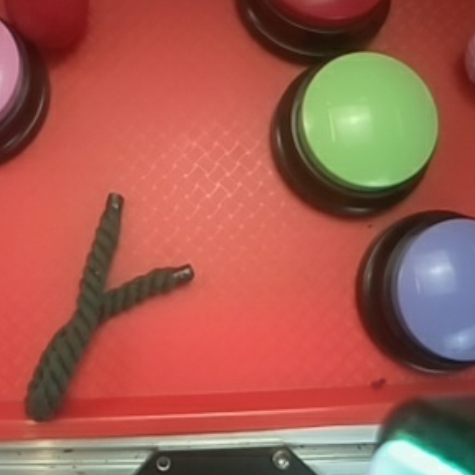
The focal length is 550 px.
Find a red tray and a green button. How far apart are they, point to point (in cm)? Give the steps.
Red tray: at (165, 94), depth: about 29.6 cm
Green button: at (368, 111), depth: about 25.6 cm
Difference in the image plane: about 10.0 cm
Depth difference = 29.6 - 25.6 = 4.0 cm
Total distance = sqrt(difference in the image plane^2 + depth difference^2) = sqrt(10.0^2 + 4.0^2) = 10.8 cm
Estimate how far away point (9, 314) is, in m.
0.29
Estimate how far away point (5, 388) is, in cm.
28.6
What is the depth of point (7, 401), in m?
0.28
